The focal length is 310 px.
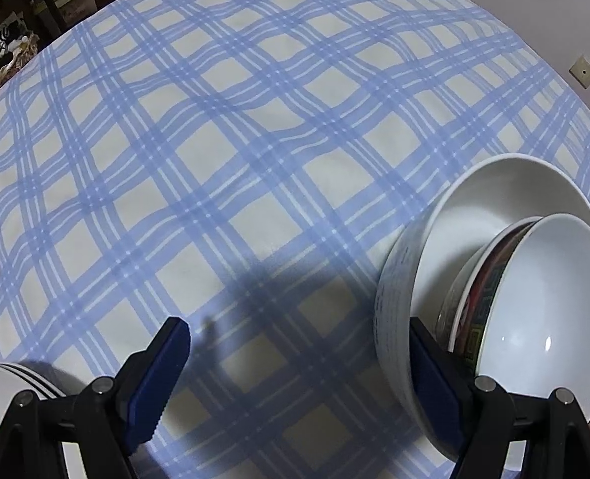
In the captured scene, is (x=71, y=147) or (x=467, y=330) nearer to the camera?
(x=467, y=330)

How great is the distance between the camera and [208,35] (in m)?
0.208

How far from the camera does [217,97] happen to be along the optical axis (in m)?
0.185

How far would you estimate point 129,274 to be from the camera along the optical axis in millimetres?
150

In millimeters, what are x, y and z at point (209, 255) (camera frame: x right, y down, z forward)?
(-44, 8, 154)

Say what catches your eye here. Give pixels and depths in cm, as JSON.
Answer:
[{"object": "patterned bowl", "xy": [480, 313], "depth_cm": 8.7}, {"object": "plain white inner bowl", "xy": [548, 309], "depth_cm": 12.3}, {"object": "big white outer bowl", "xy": [487, 213], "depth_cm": 14.8}, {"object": "checked cloth", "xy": [222, 163], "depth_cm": 16.7}]

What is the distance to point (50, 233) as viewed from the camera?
15.4 centimetres

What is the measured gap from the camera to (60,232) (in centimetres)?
15.4

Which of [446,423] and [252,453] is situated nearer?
[446,423]

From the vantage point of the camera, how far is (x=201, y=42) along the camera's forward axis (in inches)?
8.06

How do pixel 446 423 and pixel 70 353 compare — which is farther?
pixel 70 353

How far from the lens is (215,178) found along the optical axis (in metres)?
0.165

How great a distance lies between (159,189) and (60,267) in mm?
82

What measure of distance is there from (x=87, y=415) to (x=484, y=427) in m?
0.098

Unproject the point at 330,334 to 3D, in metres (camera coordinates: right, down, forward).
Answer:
(0.018, 0.047, 0.149)

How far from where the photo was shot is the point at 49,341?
13.8 centimetres

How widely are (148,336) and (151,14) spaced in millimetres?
292

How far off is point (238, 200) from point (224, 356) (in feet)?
0.268
